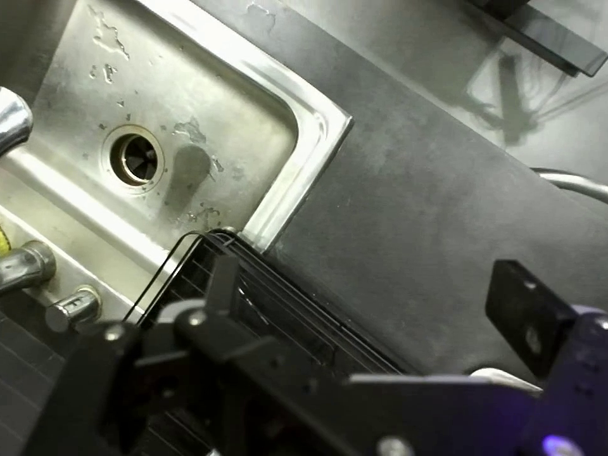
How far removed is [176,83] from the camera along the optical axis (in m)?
0.670

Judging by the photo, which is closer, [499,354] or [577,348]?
[577,348]

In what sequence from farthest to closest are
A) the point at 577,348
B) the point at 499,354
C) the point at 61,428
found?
the point at 499,354, the point at 577,348, the point at 61,428

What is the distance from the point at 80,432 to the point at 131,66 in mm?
692

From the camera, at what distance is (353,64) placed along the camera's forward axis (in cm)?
53.7

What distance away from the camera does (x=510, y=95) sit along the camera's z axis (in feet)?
4.285

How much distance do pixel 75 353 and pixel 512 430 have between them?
89 millimetres

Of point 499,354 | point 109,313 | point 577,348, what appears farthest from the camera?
point 109,313

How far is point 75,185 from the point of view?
73.3cm

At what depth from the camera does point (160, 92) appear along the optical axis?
0.677 meters

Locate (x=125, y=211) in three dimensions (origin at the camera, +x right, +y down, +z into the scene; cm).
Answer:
(-28.6, -2.6, 73.2)

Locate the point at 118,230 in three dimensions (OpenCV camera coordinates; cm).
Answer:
(-29.4, 0.5, 72.0)

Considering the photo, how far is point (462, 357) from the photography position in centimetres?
60.3

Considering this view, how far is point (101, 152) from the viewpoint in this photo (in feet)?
2.351

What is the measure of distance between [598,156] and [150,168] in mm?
1193

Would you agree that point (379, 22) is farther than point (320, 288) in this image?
Yes

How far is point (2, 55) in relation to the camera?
679 mm

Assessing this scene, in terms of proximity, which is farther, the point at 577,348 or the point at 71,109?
the point at 71,109

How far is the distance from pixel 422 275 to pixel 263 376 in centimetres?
52.0

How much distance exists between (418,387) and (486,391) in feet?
0.045

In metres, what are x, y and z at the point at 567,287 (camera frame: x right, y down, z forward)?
(0.307, 0.070, 0.559)

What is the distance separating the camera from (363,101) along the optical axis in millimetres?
543

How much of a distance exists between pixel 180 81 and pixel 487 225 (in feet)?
1.509
